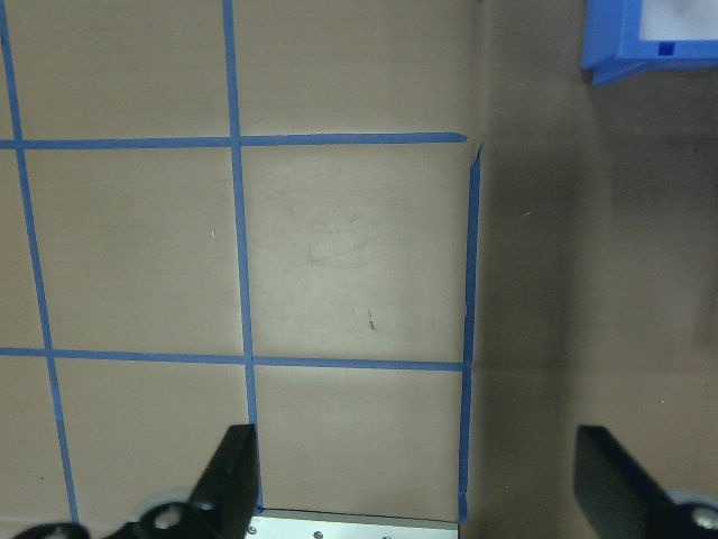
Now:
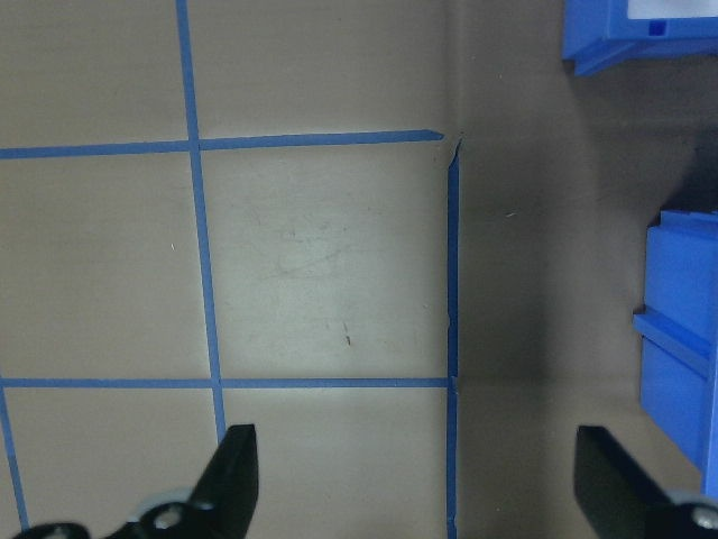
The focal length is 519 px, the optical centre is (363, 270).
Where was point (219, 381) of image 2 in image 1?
[251, 358]
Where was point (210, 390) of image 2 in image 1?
[243, 366]
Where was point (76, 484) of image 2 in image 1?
[118, 448]
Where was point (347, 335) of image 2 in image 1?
[370, 320]
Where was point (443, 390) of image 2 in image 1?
[459, 374]
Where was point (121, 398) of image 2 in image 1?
[162, 371]
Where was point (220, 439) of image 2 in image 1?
[250, 412]
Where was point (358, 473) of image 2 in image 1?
[377, 448]
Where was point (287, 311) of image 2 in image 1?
[316, 297]
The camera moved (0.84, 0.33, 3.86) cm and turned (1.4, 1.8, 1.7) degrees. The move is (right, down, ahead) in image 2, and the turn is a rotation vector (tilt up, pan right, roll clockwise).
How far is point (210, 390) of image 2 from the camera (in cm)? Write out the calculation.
Same point in image 1: (243, 366)
Lens distortion: small
With the camera's turn undone = (243, 366) rotated by (-1.4, -1.8, -1.7) degrees = (228, 384)
Shift in x = 228 - 210 = 18 px
Pixels from centre = 228 - 363 = -135 px
Depth = (focal length * move right - pixels from centre * move ahead) / shift = (519 * 0.84 - (-135) * 3.86) / 18 = (435.96 - (-521.1)) / 18 = 957.06 / 18 = 53.2 cm
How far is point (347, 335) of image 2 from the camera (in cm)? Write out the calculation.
Same point in image 1: (370, 320)
Lens distortion: small
With the camera's turn undone = (370, 320) rotated by (-1.4, -1.8, -1.7) degrees = (355, 333)
Shift in x = 355 - 347 = 8 px, too small to triangulate
Depth ≈ 50.9 cm
